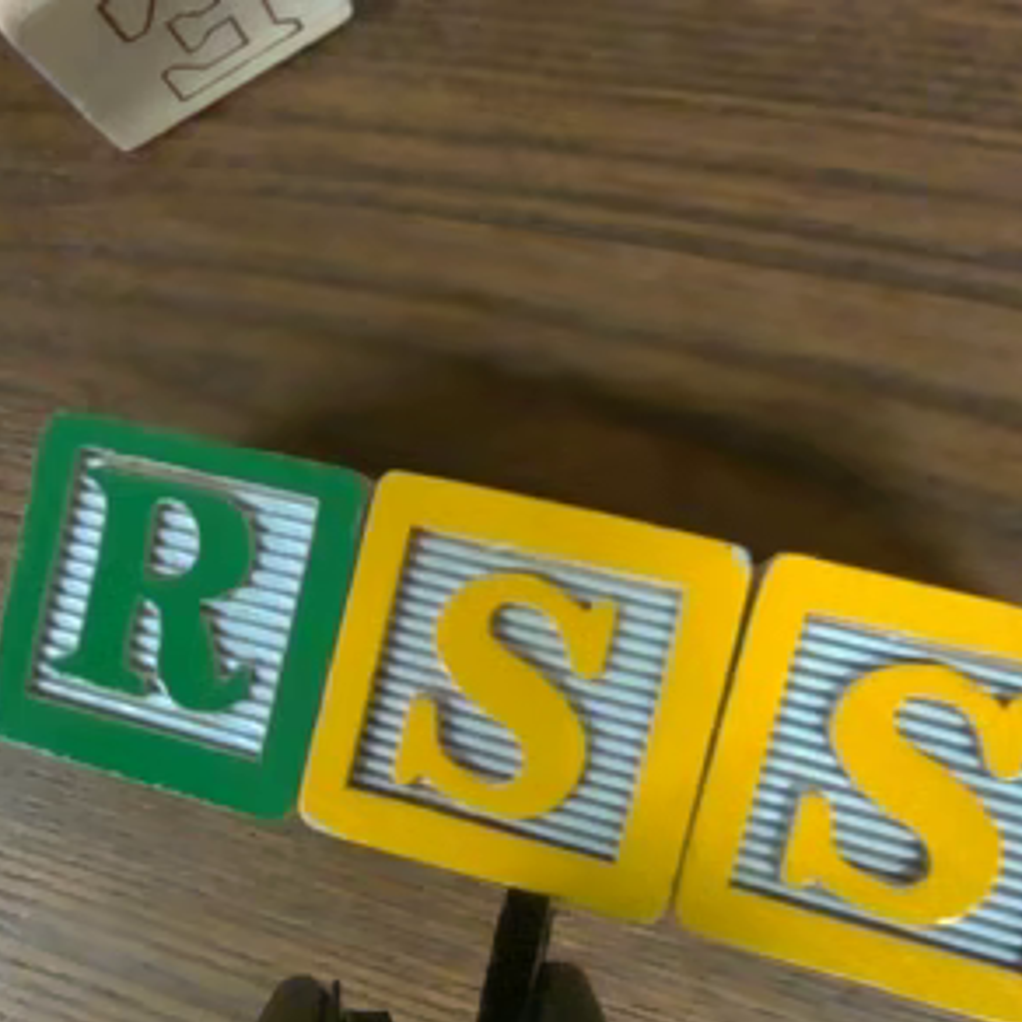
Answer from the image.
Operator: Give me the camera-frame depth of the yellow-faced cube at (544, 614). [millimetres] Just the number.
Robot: 90
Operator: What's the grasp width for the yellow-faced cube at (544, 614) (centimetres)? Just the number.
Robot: 3.0
